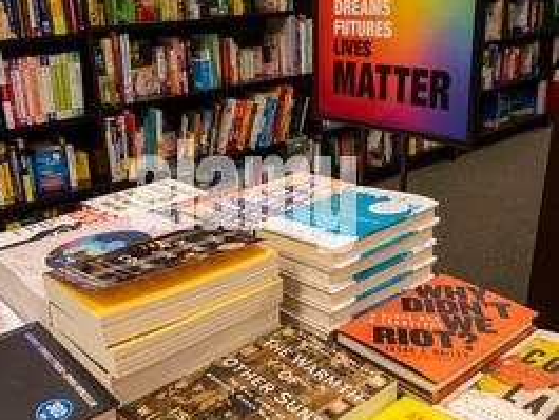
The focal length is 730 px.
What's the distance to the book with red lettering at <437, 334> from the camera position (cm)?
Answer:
It's about 64.0 centimetres away.
